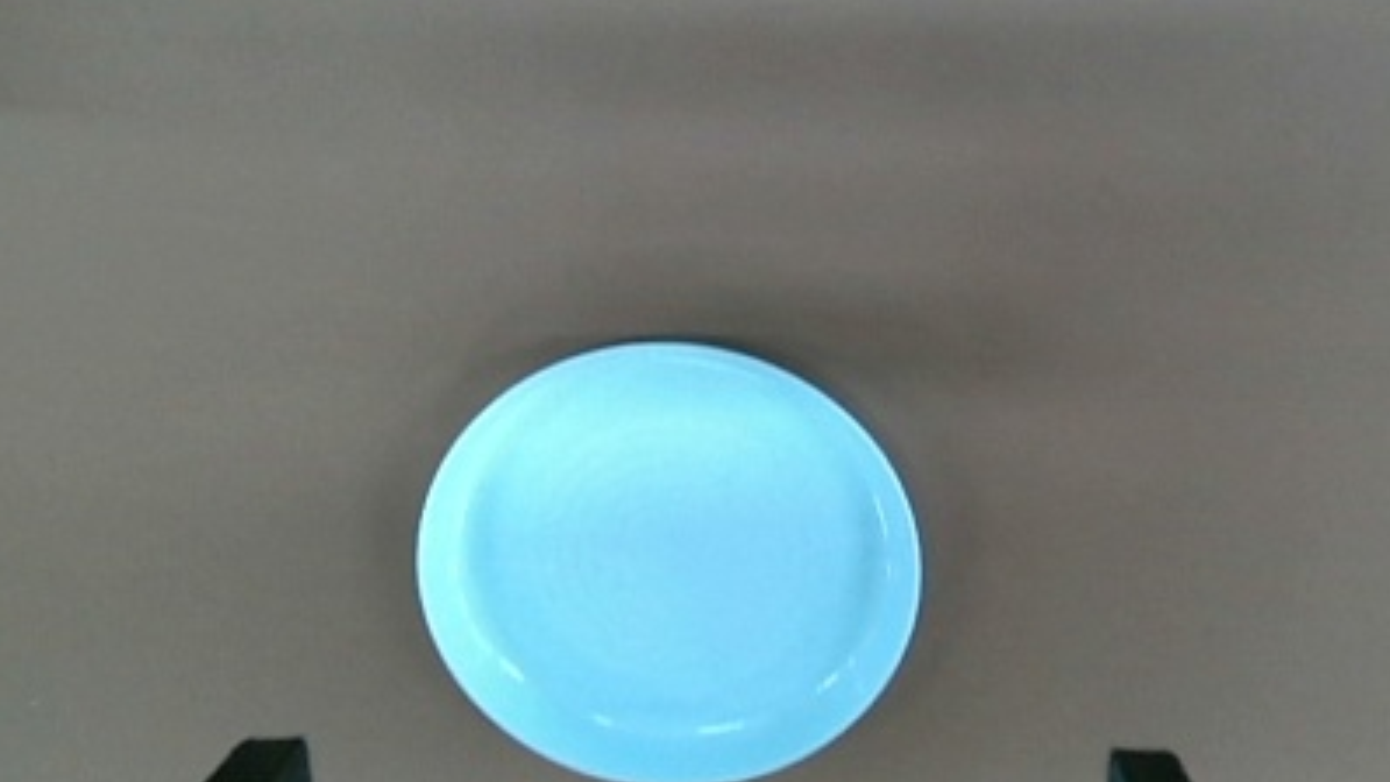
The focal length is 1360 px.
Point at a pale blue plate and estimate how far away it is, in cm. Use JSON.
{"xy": [668, 560], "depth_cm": 51.7}
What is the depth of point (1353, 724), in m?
0.542
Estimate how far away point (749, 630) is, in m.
0.525
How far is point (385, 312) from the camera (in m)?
0.488
